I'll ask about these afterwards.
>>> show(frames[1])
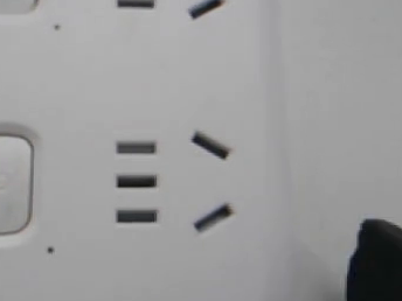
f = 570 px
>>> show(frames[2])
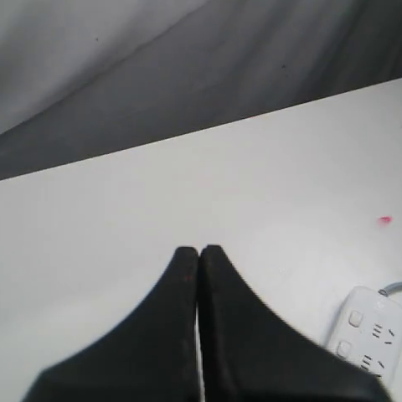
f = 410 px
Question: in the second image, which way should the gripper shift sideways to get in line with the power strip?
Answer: right

